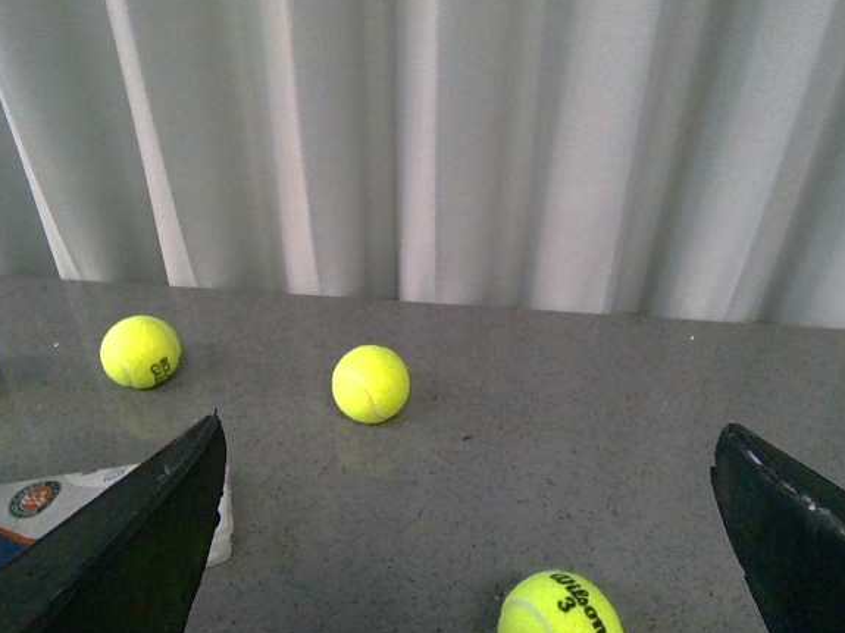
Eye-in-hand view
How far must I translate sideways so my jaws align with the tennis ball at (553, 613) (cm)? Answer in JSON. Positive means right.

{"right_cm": 6.5}

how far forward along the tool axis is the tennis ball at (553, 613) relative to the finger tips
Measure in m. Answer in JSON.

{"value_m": 0.106}

